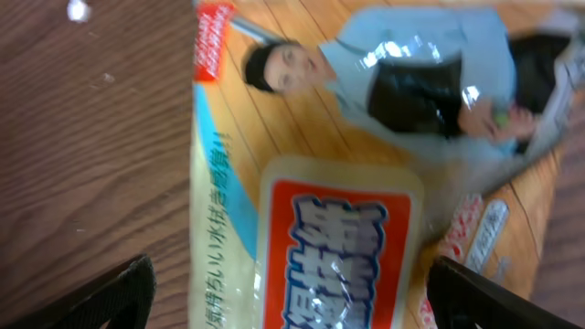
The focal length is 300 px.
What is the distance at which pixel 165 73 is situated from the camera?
0.143 m

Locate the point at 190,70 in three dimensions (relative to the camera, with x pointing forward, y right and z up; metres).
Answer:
(0.139, -0.046, 0.043)

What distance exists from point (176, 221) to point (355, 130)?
109mm

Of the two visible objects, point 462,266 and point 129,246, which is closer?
point 462,266

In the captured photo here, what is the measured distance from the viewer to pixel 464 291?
75 mm

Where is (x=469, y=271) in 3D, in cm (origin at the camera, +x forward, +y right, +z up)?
(7.9, 4.8, -2.9)

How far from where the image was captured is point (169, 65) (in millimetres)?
142

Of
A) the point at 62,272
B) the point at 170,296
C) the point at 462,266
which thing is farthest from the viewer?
the point at 62,272

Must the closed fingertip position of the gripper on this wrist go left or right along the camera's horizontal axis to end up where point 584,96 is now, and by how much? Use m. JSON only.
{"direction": "right", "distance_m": 0.097}

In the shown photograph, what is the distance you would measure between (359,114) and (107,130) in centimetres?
13.8

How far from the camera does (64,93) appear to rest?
6.42 inches

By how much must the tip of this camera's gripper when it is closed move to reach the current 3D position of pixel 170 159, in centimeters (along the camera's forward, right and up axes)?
(5.3, -5.9, 3.7)

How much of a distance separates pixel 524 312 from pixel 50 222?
0.228 meters

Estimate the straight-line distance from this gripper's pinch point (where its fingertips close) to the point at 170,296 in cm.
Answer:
9.9

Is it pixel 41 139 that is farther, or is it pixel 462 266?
pixel 41 139

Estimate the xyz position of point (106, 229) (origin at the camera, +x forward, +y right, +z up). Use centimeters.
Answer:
(16.7, -10.4, -3.8)

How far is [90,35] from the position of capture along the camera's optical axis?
0.153 m

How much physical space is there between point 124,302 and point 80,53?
14.0 centimetres

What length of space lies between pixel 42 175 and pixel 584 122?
0.260 meters

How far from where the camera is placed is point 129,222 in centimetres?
16.1

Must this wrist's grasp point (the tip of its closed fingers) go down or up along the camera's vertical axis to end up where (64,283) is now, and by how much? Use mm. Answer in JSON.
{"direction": "down", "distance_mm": 40}

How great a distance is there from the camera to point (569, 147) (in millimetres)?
100

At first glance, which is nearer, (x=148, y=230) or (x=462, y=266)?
(x=462, y=266)

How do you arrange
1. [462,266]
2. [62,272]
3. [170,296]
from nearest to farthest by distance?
[462,266]
[170,296]
[62,272]

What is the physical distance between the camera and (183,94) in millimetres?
141

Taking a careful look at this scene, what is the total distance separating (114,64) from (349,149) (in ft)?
0.439

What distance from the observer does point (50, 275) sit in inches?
7.30
